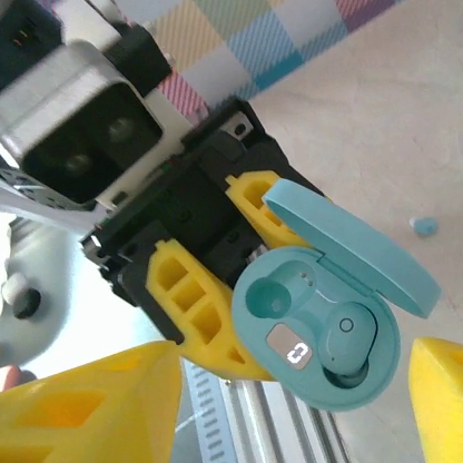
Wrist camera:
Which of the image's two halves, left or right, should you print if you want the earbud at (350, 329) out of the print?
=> left
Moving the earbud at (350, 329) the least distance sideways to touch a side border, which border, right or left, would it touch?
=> right
